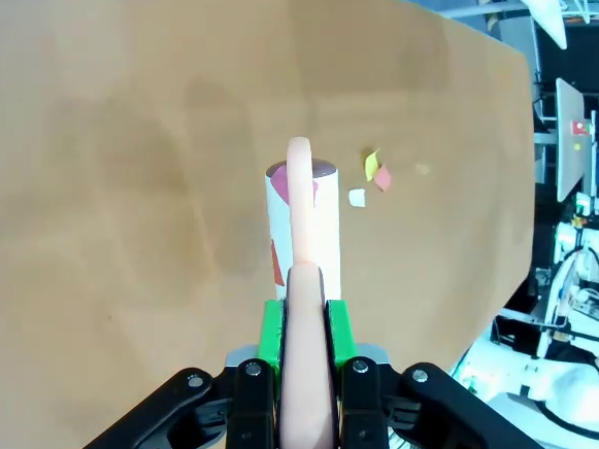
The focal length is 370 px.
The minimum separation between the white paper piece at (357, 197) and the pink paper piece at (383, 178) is 22 millimetres.
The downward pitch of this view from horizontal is 48°.
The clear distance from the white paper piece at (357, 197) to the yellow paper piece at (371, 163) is 13 millimetres.
